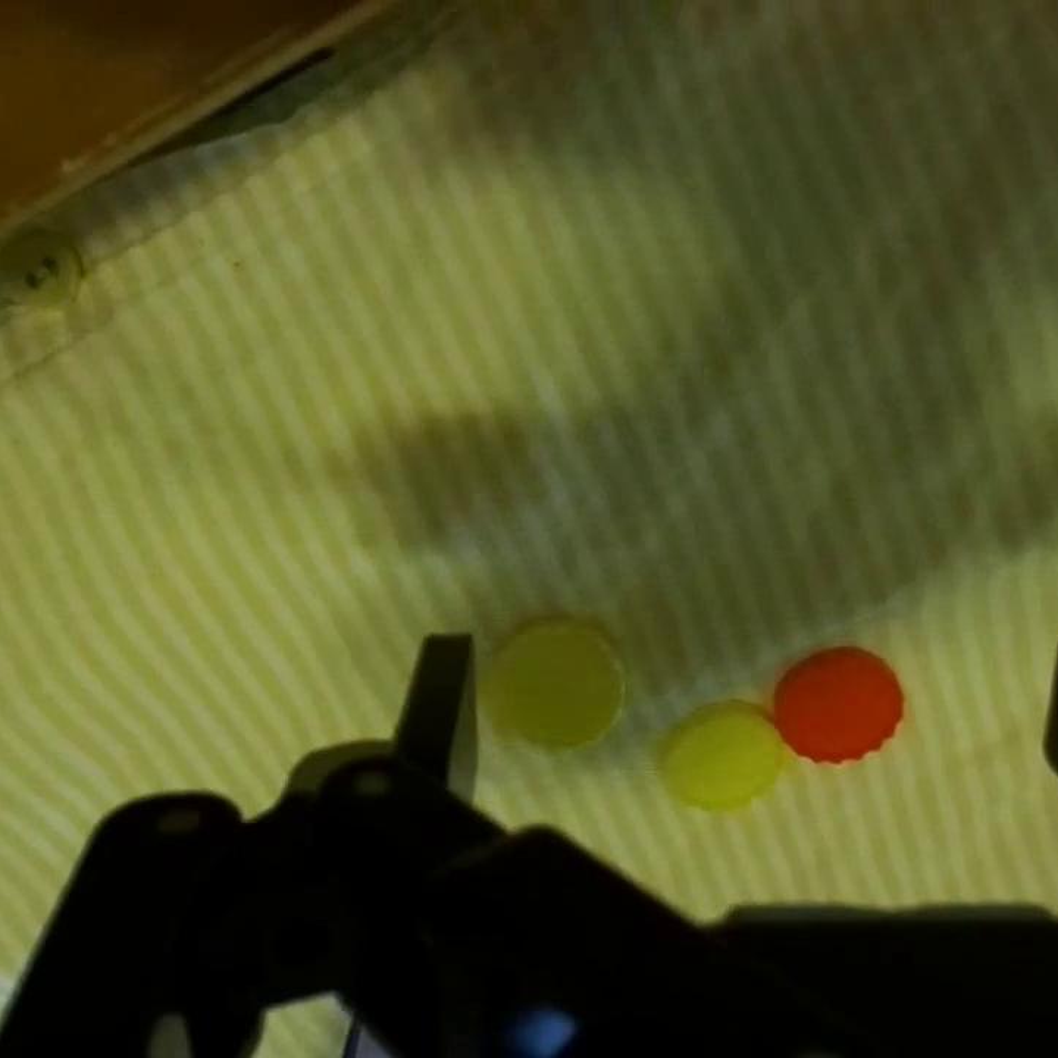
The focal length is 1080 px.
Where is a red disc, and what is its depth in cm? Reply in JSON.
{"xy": [839, 703], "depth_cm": 26.6}
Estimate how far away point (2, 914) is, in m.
0.293
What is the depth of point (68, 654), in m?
0.259
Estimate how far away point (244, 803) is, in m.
0.278
